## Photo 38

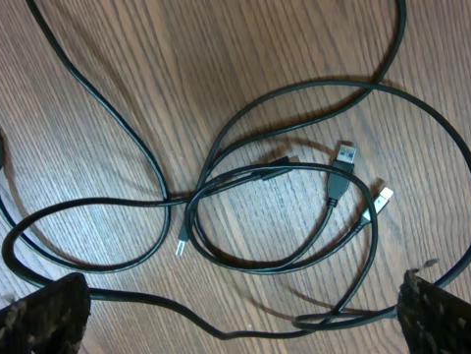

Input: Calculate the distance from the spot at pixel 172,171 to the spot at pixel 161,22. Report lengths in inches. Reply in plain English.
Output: Going straight from the spot at pixel 172,171 to the spot at pixel 161,22 covers 4.2 in.
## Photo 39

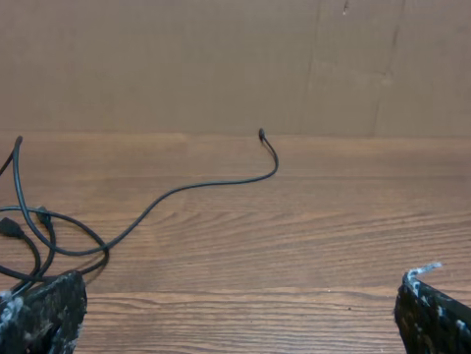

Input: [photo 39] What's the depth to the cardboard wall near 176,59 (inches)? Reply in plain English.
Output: The cardboard wall near 176,59 is at a depth of 21.7 in.
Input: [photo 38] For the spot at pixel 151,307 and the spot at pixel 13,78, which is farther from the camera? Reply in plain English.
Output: Measured from the camera, the farther of the spot at pixel 151,307 and the spot at pixel 13,78 is the spot at pixel 151,307.
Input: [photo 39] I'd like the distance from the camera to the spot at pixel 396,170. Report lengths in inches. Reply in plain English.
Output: Measured from the camera, the spot at pixel 396,170 is 19.9 in away.
